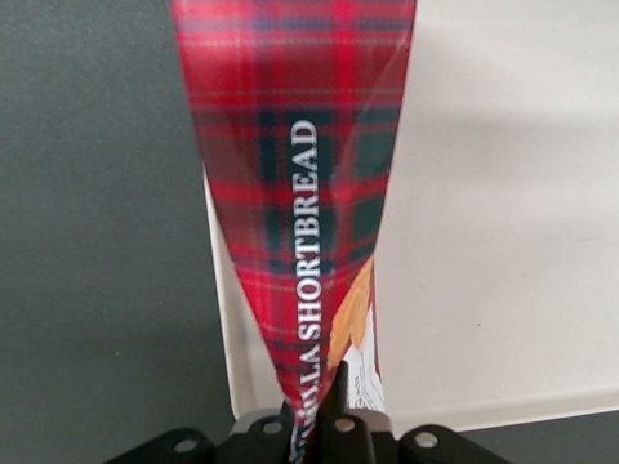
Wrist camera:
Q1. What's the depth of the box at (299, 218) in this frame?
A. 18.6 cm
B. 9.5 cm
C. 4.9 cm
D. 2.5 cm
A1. B. 9.5 cm

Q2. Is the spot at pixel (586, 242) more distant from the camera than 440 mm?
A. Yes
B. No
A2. B. No

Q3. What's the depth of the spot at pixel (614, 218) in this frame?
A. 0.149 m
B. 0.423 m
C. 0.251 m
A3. C. 0.251 m

